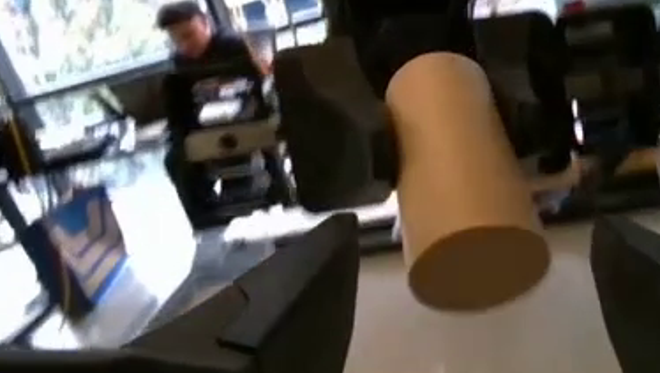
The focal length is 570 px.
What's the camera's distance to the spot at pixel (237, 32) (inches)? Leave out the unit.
134.7
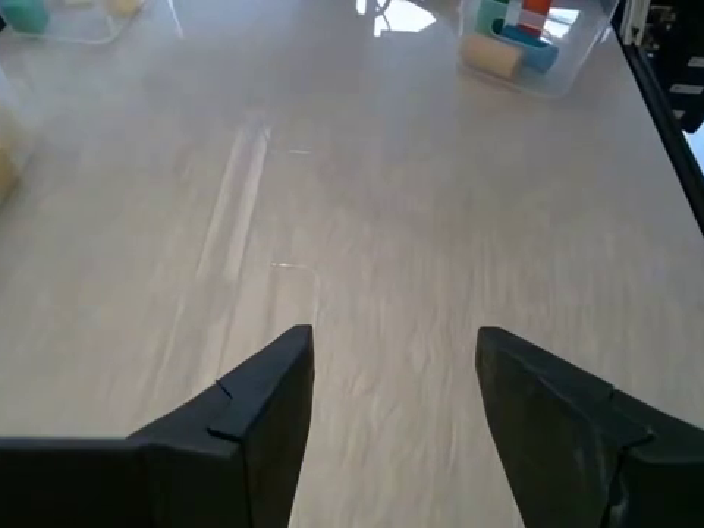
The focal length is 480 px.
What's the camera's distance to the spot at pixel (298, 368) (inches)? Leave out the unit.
3.4
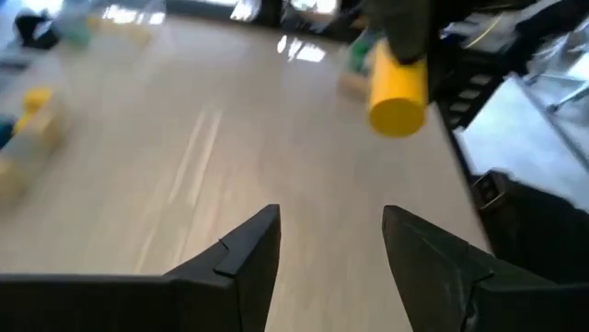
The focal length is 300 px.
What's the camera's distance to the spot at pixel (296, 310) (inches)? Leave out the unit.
12.0
